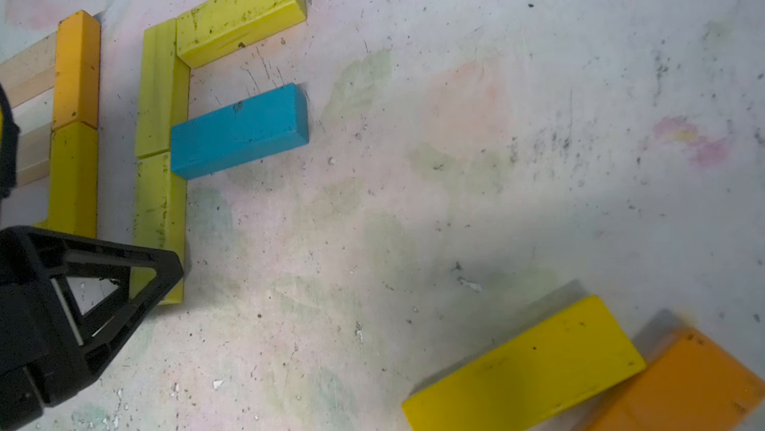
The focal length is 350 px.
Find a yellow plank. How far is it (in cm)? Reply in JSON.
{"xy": [165, 75], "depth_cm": 23.2}
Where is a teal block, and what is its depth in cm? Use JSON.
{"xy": [257, 128], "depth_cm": 20.1}
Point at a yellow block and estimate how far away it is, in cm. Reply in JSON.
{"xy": [560, 363], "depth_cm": 13.6}
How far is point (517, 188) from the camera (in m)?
0.16
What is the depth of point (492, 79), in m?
0.18
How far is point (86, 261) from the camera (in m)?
0.16
